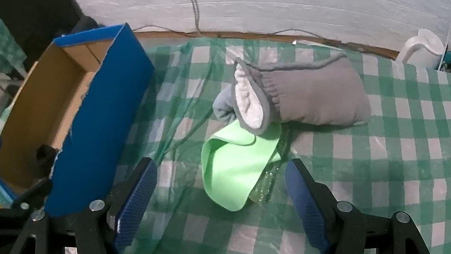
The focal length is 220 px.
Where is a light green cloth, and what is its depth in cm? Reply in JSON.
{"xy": [237, 167], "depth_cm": 25.6}
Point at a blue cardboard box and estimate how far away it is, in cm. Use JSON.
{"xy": [101, 103], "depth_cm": 25.9}
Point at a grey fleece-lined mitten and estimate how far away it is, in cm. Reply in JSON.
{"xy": [301, 96], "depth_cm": 23.1}
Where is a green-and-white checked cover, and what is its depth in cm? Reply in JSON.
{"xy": [390, 160], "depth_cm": 23.9}
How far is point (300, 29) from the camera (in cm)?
80.6
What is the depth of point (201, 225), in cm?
23.7
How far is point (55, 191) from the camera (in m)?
0.18
